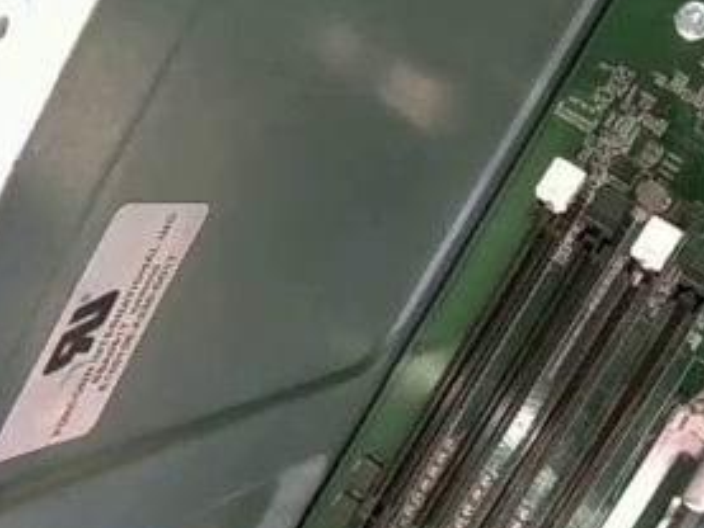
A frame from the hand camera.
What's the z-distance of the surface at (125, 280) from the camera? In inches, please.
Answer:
4.2
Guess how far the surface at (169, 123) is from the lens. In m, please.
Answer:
0.096
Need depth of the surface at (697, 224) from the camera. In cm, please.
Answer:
18.6
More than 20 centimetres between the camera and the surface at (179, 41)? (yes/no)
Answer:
no
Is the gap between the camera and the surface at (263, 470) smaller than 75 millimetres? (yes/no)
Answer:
no
